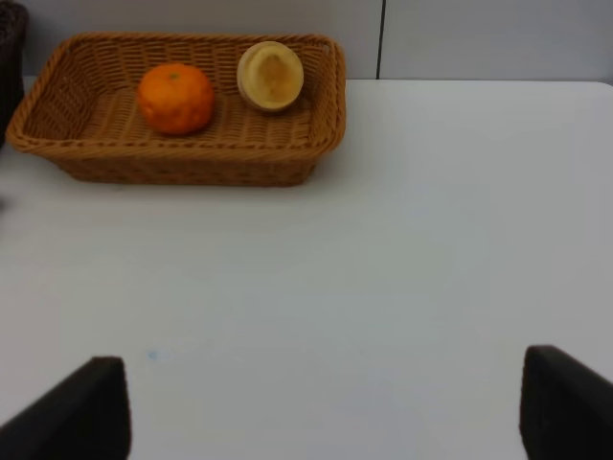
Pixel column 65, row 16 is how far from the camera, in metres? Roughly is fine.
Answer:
about 0.69 metres
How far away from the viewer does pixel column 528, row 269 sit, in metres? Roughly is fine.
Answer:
about 0.52 metres
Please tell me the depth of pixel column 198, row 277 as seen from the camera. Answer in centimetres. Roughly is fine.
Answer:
about 51 centimetres
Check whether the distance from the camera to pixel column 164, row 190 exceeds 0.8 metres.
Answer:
no
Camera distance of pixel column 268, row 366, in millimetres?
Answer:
about 447 millimetres
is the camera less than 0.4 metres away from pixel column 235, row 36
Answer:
no
